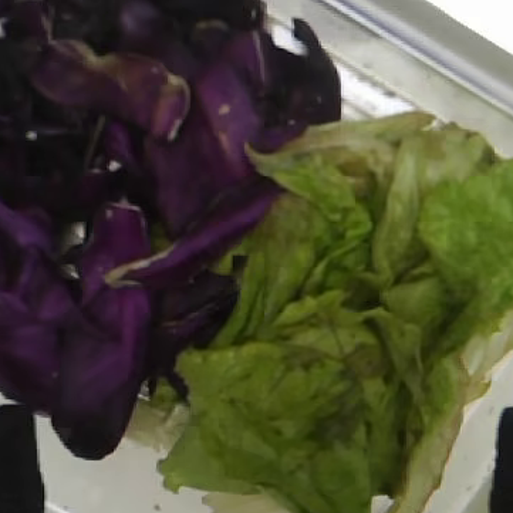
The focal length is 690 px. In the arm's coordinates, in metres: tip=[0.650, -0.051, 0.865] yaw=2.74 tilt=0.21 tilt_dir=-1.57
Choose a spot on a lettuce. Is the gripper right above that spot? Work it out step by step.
Lettuce: pixel (364, 333)
Where the gripper would land: (281, 375)
Error right in the picture ≈ 0.019 m
Error up in the picture ≈ 0.009 m
Picture right, in the arm's axes = (cos(yaw), sin(yaw)) = (cos(2.74), sin(2.74)) = (-0.920, 0.391)
Picture up, in the arm's axes = (-sin(yaw), cos(yaw)) = (-0.391, -0.920)
Move = error right * picture right + error up * picture up = 0.019 * (-0.920, 0.391) + 0.009 * (-0.391, -0.920) = (-0.021, -0.001) m
New position = tip + move = (0.650, -0.051) + (-0.021, -0.001) = (0.629, -0.052) m
Length of the move = sqrt((-0.021)^2 + (-0.001)^2) = 0.021 m
Lined up (within 0.02 m)? 0.021 >= 0.02, so no
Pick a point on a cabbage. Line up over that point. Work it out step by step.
Cabbage: pixel (53, 191)
Where the gripper would land: (281, 375)
Error right in the picture ≈ -0.056 m
Error up in the picture ≈ 0.042 m
Picture right, in the arm's axes = (cos(yaw), sin(yaw)) = (cos(2.74), sin(2.74)) = (-0.920, 0.391)
Picture up, in the arm's axes = (-sin(yaw), cos(yaw)) = (-0.391, -0.920)
Move = error right * picture right + error up * picture up = -0.056 * (-0.920, 0.391) + 0.042 * (-0.391, -0.920) = (0.035, -0.061) m
New position = tip + move = (0.650, -0.051) + (0.035, -0.061) = (0.685, -0.112) m
Length of the move = sqrt(0.035^2 + (-0.061)^2) = 0.070 m
Lined up to begin with (within 0.02 m)? 0.070 >= 0.02, so no
